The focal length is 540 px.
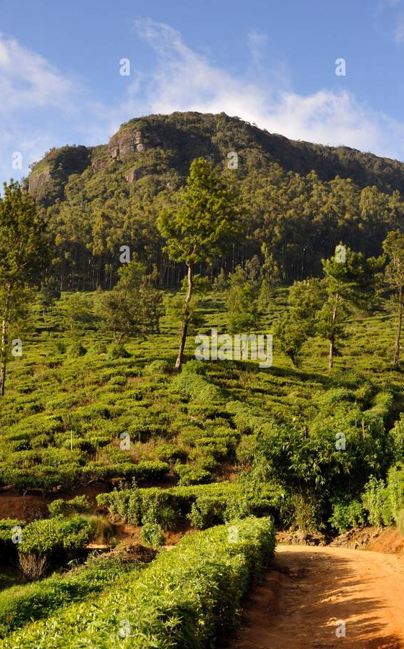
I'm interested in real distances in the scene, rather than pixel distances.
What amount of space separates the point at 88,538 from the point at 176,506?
409 cm

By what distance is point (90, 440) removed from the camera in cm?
2627

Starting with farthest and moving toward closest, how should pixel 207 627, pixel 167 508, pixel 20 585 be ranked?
pixel 167 508 → pixel 20 585 → pixel 207 627

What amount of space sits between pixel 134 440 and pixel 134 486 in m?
6.29

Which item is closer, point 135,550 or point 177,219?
point 135,550

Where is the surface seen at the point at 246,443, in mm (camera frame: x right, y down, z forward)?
(2074, 5592, 24664)

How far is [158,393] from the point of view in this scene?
33.3 m

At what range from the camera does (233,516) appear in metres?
18.0

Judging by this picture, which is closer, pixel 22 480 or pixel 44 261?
pixel 22 480

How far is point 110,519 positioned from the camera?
19.2 metres

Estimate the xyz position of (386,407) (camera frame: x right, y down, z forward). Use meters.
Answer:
(10.43, 4.69, 29.47)

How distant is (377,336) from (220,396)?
3474 cm

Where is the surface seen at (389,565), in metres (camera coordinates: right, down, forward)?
(4.49, 5.76, 12.12)

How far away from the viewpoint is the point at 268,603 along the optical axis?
33.8ft

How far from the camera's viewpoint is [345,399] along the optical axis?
32036 millimetres

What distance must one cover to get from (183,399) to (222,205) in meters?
15.7

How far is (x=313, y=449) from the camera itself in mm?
19960

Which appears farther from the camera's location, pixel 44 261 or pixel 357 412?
pixel 44 261

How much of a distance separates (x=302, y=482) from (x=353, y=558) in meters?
6.47

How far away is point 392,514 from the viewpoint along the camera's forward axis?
16617mm

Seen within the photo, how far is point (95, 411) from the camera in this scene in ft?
99.1

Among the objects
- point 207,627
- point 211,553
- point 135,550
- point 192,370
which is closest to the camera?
point 207,627

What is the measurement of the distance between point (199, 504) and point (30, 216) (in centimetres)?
3004
